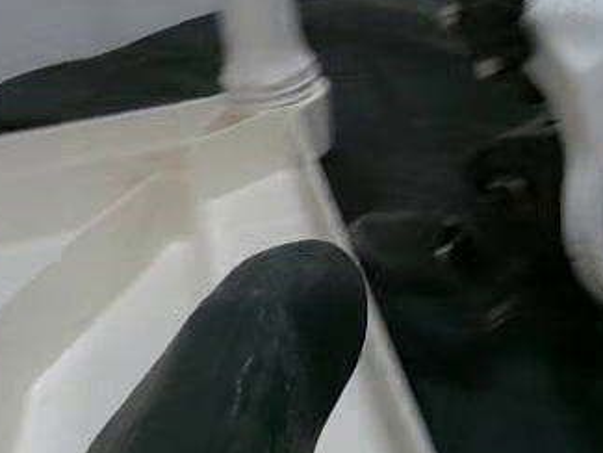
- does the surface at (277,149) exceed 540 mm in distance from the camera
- No
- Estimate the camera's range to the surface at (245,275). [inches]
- Approximately 3.4 in
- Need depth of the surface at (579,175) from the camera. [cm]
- Approximately 20.5 cm
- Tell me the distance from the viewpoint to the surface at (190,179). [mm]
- Approximately 345 mm
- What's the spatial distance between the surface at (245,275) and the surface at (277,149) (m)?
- Approximately 0.275 m
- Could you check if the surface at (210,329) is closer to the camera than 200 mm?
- Yes
